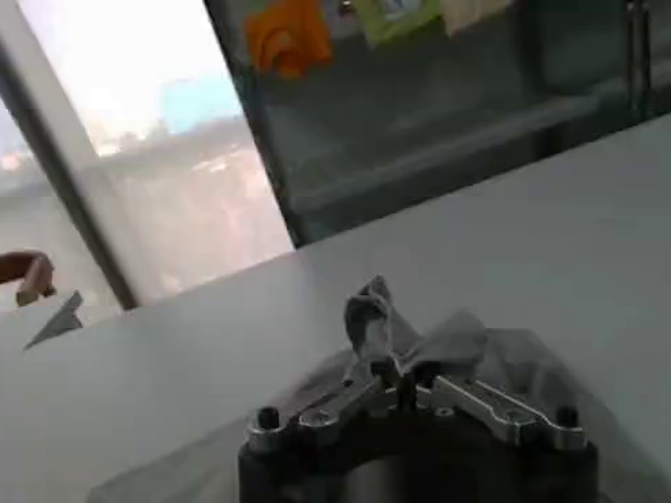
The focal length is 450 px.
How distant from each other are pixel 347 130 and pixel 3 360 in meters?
1.137

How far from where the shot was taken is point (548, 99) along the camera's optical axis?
1.344 meters

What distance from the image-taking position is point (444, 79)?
58.28 inches

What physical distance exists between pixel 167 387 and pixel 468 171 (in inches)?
53.63

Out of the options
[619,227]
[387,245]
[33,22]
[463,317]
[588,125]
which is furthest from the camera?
[33,22]

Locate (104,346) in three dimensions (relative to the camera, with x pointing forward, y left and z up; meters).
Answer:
(0.531, 0.259, -0.108)

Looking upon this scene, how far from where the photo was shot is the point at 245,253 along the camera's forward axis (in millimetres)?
1793

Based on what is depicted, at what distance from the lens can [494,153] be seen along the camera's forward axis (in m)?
1.546

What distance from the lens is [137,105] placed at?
1.592 metres

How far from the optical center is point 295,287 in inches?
20.13

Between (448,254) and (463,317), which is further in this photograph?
(448,254)

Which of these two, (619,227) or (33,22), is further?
(33,22)

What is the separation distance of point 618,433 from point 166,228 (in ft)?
5.631

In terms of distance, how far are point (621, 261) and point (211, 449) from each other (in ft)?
1.140

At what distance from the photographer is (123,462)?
0.333 metres

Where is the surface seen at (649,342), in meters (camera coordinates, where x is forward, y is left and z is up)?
(0.264, -0.197, -0.057)

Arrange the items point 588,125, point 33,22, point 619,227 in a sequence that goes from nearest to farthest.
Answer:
1. point 619,227
2. point 588,125
3. point 33,22

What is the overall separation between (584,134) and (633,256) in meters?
1.188

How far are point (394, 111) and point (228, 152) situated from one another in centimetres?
61.1

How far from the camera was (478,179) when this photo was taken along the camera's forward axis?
156.0 centimetres

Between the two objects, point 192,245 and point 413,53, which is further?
point 192,245

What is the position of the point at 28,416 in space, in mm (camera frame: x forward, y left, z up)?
(440, 283, -153)

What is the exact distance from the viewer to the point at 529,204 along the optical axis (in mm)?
516
